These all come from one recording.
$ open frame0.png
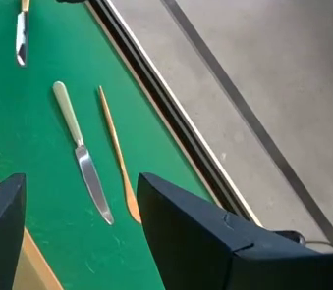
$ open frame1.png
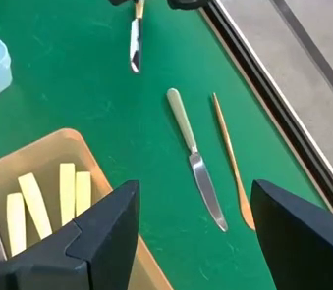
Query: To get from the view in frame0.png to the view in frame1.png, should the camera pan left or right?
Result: left
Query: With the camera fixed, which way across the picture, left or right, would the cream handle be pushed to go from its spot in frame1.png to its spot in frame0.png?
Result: left
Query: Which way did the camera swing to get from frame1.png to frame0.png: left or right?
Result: right
